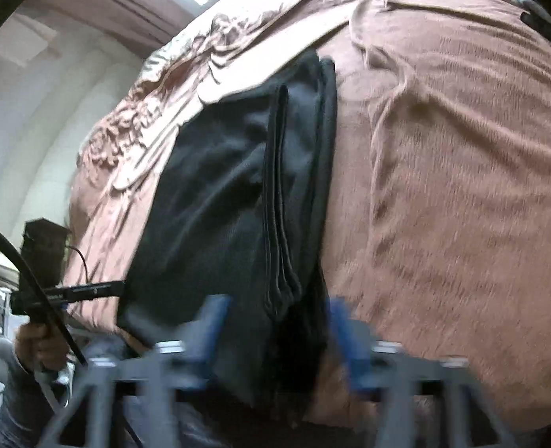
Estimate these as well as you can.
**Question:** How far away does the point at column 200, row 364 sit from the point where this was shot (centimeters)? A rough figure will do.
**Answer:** 7 cm

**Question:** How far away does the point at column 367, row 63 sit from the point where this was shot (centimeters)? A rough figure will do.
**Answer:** 23 cm

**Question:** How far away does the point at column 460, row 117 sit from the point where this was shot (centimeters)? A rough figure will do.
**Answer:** 14 cm

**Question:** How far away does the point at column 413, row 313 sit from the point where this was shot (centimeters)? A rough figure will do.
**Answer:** 12 cm

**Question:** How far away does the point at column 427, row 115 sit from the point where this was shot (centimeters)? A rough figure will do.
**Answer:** 16 cm

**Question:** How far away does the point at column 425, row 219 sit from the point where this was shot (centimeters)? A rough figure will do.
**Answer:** 14 cm

